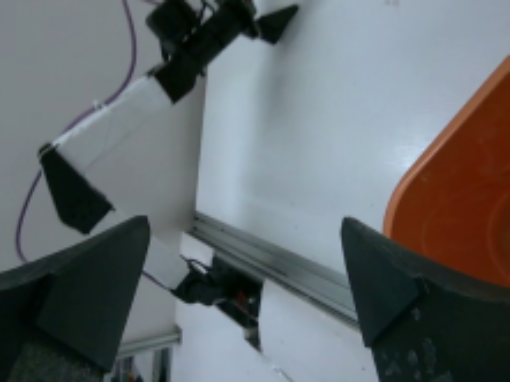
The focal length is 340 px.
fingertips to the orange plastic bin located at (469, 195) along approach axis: 3.5 in
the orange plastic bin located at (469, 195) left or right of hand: Right
